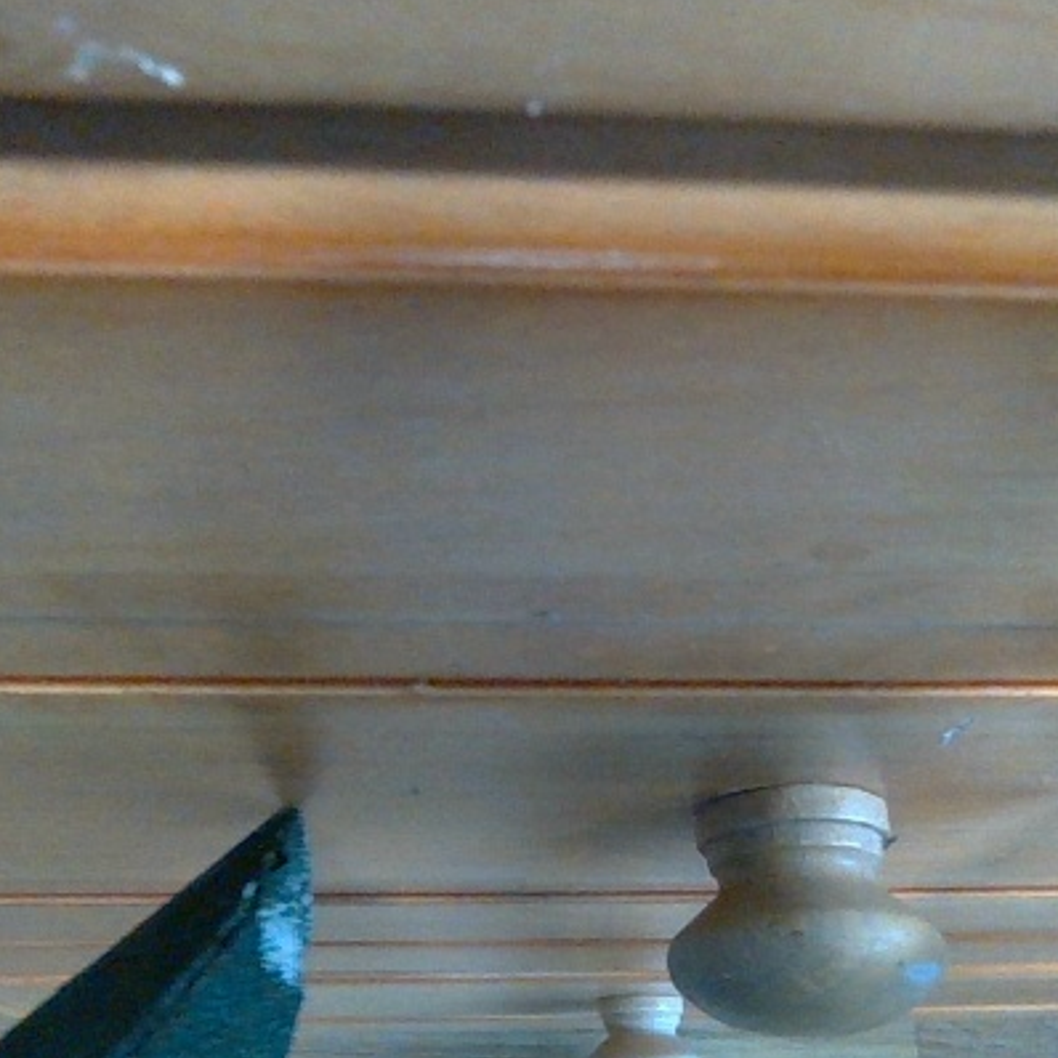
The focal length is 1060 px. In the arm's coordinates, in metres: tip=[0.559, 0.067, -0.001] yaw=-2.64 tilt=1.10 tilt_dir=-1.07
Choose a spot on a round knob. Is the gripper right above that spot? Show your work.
Round knob: at (798, 950)
Going straight down, the gripper lands at: (675, 835)
Gap right in the image ≈ 0.011 m
Gap up in the image ≈ -0.012 m
Image right, in the arm's axes = (cos(yaw), sin(yaw)) = (cos(-2.64), sin(-2.64)) = (-0.877, -0.481)
Image up, in the arm's axes = (-sin(yaw), cos(yaw)) = (0.481, -0.877)
Move = gap right × image right + gap up × image up = 0.011 × (-0.877, -0.481) + (-0.012) × (0.481, -0.877) = (-0.015, 0.005) m
New position = tip + move = (0.559, 0.067) + (-0.015, 0.005) = (0.544, 0.072) m
Length of the move = √((-0.015)² + 0.005²) = 0.016 m
Lined up (within 0.02 m)? 0.016 < 0.02, so yes
